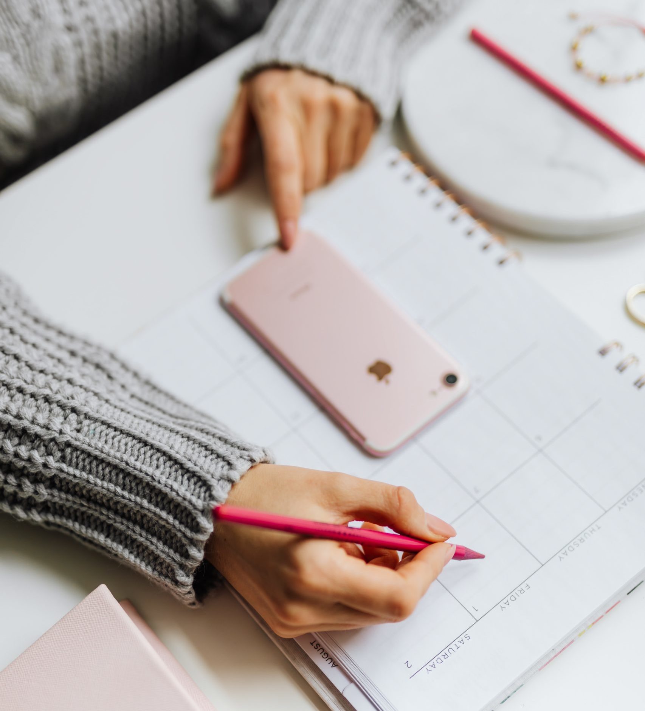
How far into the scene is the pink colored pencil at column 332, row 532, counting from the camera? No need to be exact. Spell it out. Forty-four centimetres.
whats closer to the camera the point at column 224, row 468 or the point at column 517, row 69 The point at column 224, row 468.
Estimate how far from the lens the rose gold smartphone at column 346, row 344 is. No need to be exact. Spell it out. Fifty-three centimetres.
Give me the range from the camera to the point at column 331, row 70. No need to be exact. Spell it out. Fifty-nine centimetres.
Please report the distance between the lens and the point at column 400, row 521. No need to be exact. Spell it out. Forty-five centimetres.
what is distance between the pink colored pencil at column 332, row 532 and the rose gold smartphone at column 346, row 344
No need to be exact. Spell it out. Twelve centimetres.
